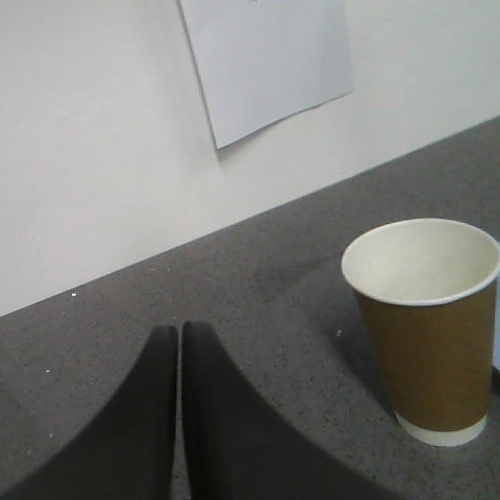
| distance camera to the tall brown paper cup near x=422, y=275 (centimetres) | 35 |
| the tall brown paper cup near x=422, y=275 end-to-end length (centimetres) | 14 |
